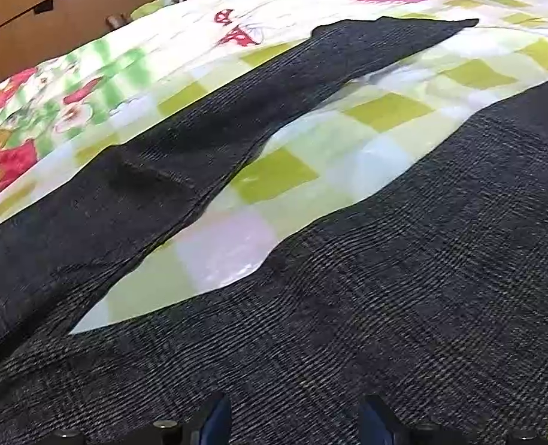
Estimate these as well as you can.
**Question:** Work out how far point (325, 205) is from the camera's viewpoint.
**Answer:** ~11in.

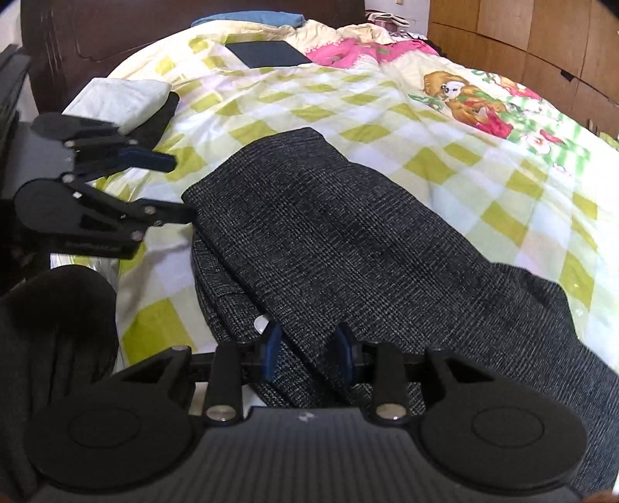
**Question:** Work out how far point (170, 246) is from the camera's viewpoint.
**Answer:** ~9in.

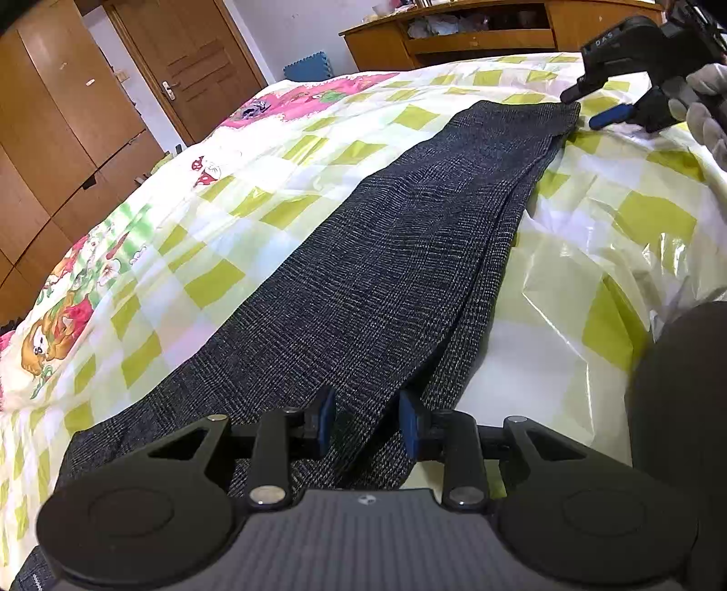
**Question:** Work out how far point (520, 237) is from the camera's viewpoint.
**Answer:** ~7in.

